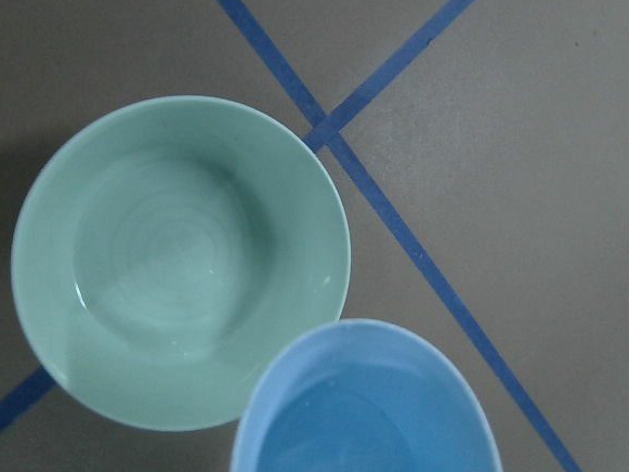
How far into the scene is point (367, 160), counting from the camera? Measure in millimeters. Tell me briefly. The depth is 256 millimetres.
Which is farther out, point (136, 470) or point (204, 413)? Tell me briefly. Point (136, 470) is further.
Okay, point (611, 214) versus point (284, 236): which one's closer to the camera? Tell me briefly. The nearer one is point (284, 236).
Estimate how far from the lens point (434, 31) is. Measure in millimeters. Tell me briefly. 273 millimetres.
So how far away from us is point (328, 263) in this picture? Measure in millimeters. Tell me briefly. I'd say 208 millimetres.
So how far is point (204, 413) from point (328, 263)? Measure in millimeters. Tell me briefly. Roughly 75 millimetres in a straight line.
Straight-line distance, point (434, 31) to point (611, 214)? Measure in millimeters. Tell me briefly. Roughly 183 millimetres in a straight line.
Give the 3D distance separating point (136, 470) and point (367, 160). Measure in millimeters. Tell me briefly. The distance is about 177 millimetres.
